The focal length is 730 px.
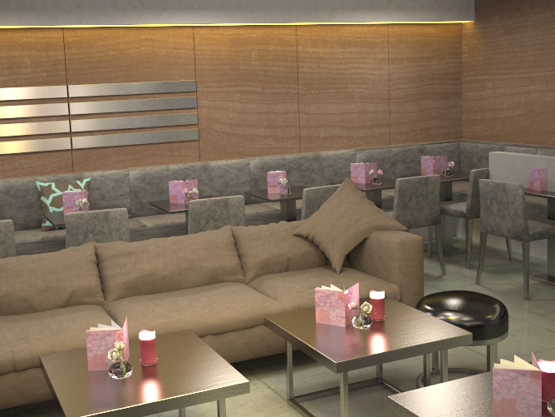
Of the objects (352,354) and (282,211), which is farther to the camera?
(282,211)

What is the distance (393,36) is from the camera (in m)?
6.90

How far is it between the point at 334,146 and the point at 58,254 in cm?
353

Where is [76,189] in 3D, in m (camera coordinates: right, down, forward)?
(-1.53, -0.14, 5.52)

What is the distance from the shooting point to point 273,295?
12.7 feet

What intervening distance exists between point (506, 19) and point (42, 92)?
4121 mm

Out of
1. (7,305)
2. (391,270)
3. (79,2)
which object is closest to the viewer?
(7,305)

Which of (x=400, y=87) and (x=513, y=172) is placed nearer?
(x=513, y=172)

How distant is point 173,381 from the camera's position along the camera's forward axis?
2.71 meters

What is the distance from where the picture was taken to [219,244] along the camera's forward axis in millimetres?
4100

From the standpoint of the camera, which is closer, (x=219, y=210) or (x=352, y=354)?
(x=352, y=354)

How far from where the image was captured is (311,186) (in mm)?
6525

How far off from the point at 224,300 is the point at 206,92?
284cm

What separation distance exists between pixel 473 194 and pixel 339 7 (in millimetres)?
2031

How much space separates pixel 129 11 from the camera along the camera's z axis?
5.59m

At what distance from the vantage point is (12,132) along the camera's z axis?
550cm

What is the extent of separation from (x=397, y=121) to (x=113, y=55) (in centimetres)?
279

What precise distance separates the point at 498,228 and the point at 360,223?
4.46ft

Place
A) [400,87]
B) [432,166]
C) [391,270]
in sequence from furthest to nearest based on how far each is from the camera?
[400,87] → [432,166] → [391,270]

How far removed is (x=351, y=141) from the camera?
22.5 feet

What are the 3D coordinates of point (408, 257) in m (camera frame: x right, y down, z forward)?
(0.70, 0.26, 4.00)

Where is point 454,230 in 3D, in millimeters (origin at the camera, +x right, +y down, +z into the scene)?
(1632, 196, 6925)

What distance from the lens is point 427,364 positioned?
3477mm
